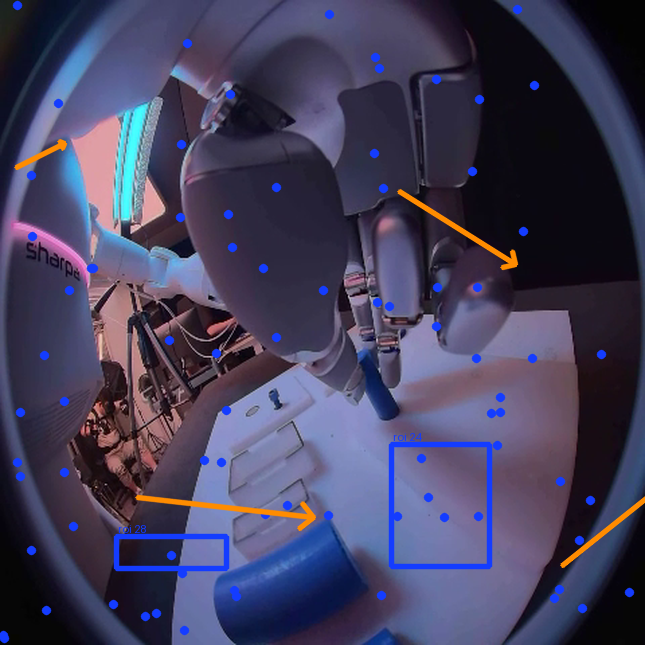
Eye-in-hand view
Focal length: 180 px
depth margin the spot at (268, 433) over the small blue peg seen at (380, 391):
2.4 inches
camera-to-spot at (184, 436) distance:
10.7 inches
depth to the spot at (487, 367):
4.8 inches
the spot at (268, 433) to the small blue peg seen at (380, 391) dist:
5.5 inches
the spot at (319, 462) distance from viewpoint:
5.1 inches
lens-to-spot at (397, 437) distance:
4.7 inches
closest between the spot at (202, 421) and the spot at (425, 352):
the spot at (425, 352)
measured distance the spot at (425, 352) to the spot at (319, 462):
6.2 inches
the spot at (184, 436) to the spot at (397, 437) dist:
15.5 inches
